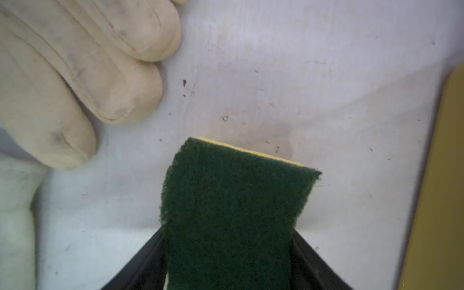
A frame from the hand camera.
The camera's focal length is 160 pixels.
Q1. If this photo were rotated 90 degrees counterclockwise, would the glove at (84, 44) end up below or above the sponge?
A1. below

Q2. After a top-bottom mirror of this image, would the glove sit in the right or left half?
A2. left

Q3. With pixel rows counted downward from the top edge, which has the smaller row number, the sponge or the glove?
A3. the glove

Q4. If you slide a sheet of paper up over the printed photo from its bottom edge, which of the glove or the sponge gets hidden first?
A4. the sponge

